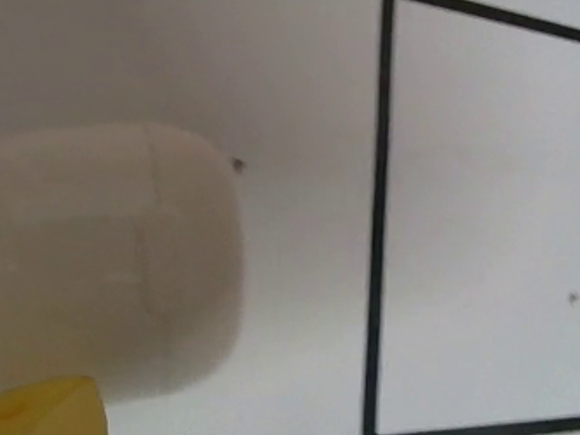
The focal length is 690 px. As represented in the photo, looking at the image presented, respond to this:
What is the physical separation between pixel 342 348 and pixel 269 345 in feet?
0.054

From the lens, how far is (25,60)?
0.400 ft

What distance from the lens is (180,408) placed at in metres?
0.133

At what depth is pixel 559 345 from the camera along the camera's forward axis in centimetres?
17.0

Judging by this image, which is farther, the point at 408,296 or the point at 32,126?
the point at 408,296

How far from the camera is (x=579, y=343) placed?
17.2cm

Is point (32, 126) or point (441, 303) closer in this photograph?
point (32, 126)

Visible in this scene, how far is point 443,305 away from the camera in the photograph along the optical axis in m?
0.156

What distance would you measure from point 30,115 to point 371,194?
0.070 meters

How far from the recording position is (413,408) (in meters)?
0.153

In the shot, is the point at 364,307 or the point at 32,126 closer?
the point at 32,126

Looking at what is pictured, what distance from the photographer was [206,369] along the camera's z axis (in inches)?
5.30

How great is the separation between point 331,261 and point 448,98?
0.048 metres

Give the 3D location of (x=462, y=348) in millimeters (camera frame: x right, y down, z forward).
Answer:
(40, 30, 158)

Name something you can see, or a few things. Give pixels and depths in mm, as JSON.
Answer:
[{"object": "white case", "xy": [91, 258], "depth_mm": 126}, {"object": "tiled table", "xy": [539, 192], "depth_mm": 168}]

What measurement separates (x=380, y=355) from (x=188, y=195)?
54 millimetres

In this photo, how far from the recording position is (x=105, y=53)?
0.127m

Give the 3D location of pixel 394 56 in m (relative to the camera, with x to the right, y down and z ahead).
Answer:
(0.024, -0.036, 0.152)
